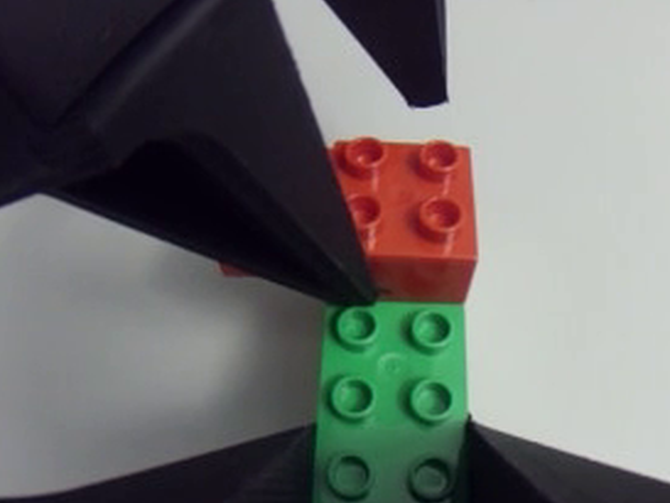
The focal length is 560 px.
In terms of depth, which comes first from the camera: the surface at 170,440 or the green brick near 391,374?

green brick near 391,374

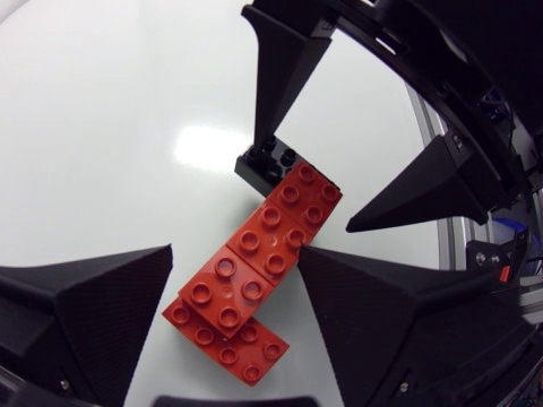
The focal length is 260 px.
In terms of depth, which comes first from the camera: the red bricks near 251,266 or the surface at 52,210?

red bricks near 251,266

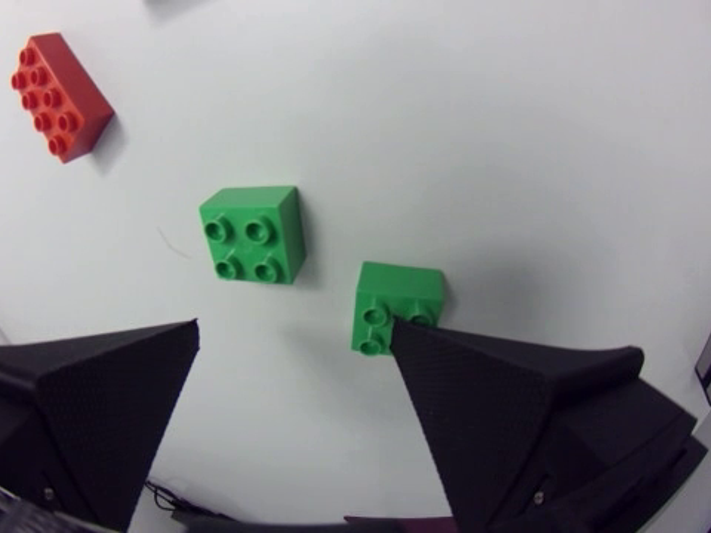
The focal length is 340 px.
In terms of depth, which comes first from the camera: the surface at 433,310 or the surface at 357,513?

surface at 433,310

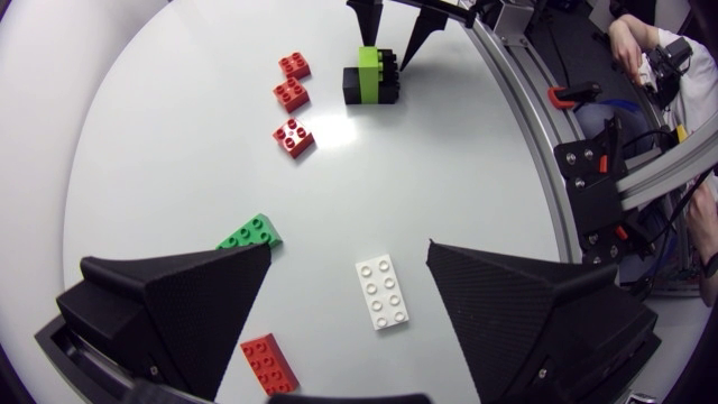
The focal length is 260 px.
In terms of depth, which comes first from the camera: the surface at 454,129 or the surface at 312,382?

surface at 312,382

